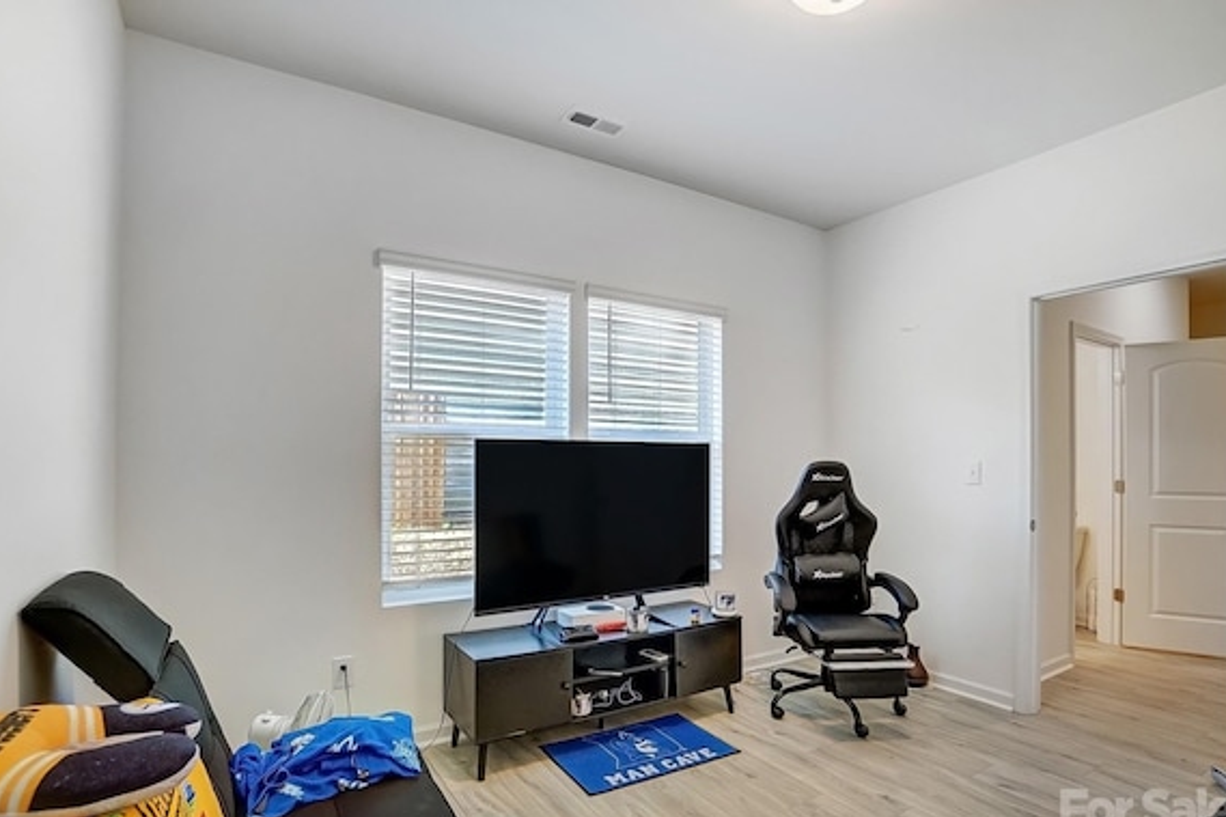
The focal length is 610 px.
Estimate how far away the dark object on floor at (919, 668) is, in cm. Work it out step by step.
Endpoints: (917, 645), (919, 688)
Actual size ≈ 24.7 cm
Size in the image = √((919 - 917)² + (688 - 645)²) = 43 px
Depth = focal length · actual size / size in the image = 610 · 24.7 / 43 = 350.4 cm
